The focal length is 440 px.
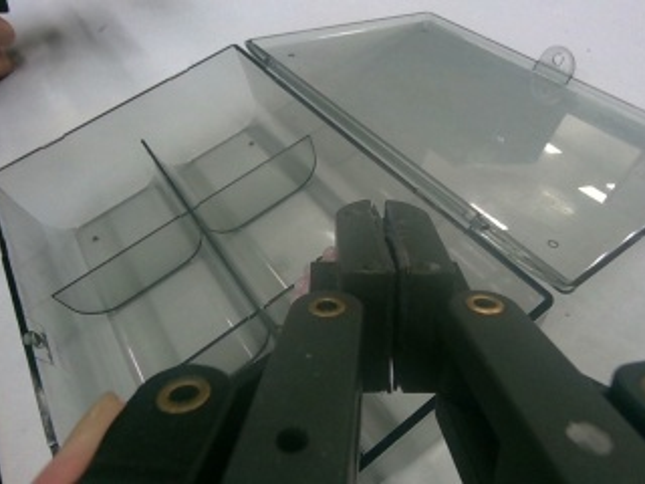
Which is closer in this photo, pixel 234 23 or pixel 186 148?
pixel 186 148

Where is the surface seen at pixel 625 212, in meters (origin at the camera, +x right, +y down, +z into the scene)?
(0.119, -0.011, 0.164)

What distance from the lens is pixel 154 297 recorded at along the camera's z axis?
18.6cm

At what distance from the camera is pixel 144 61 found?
1.001 feet

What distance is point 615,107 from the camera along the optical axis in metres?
0.196

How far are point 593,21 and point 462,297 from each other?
24.6 cm

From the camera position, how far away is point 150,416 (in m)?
0.054

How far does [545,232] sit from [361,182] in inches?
3.17

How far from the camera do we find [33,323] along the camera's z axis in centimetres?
14.0

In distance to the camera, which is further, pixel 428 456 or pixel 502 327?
pixel 428 456

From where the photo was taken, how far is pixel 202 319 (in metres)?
0.175

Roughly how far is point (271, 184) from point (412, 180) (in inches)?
3.54

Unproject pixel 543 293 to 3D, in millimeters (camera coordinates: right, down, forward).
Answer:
(55, 13, 106)

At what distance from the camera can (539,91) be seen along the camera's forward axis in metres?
0.212

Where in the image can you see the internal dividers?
(188, 214)

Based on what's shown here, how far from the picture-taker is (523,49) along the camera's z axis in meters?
0.234

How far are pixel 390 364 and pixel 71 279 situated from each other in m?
0.166

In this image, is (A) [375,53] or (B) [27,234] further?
(A) [375,53]
